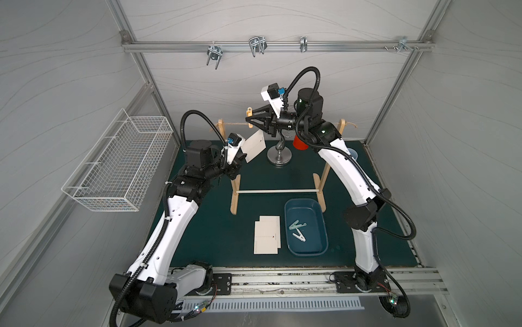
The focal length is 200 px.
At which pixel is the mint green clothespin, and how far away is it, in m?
(293, 226), 0.879 m
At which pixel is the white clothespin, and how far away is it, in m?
(300, 236), 0.856 m
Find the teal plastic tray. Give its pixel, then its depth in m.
(308, 211), 0.941 m
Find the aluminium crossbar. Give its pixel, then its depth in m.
(404, 45), 0.786 m
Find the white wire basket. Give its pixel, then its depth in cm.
(121, 175), 69.0 cm
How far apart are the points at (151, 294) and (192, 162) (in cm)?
28.7
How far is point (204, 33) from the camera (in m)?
0.81
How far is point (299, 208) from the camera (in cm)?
95.3
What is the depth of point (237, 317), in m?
0.69
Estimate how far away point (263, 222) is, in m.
0.91
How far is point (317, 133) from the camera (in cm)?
54.3
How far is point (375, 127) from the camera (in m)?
1.17
